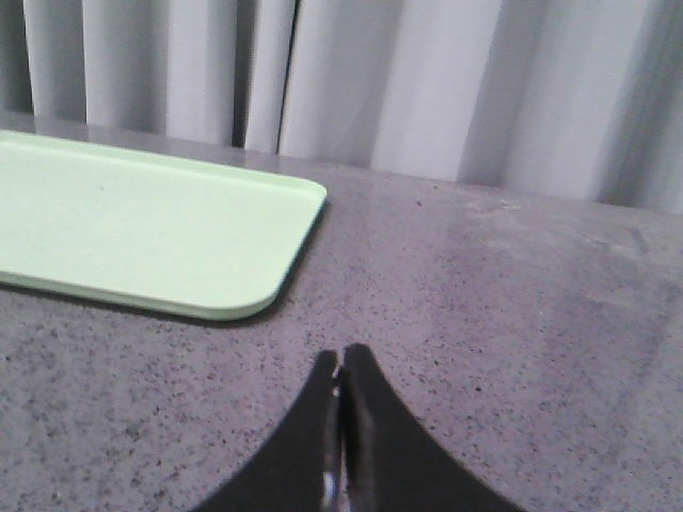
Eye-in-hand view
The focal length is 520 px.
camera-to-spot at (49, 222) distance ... 39 centimetres.
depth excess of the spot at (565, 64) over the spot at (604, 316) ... 22 centimetres.
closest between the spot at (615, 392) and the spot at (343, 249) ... The spot at (615, 392).
